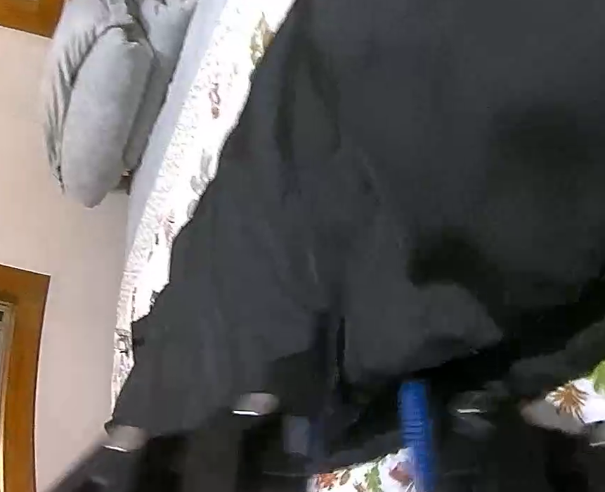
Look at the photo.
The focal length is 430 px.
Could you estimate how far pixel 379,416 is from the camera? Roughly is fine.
The camera is 14 centimetres from pixel 379,416.
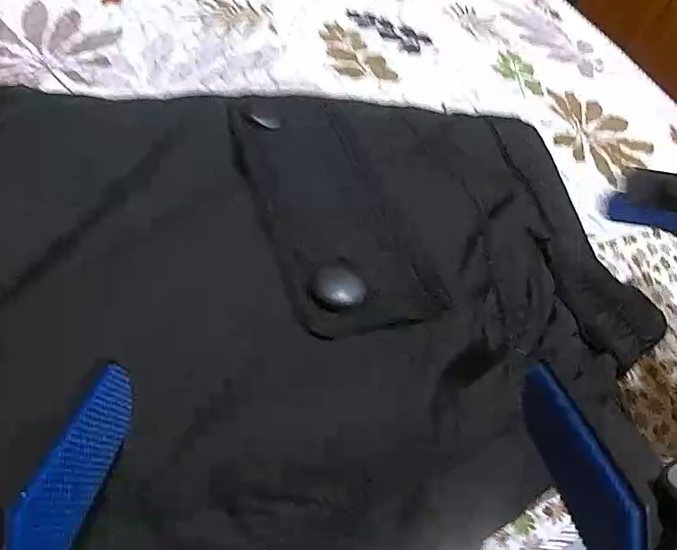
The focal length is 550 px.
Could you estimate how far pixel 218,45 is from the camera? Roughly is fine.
The camera is 41 centimetres from pixel 218,45.
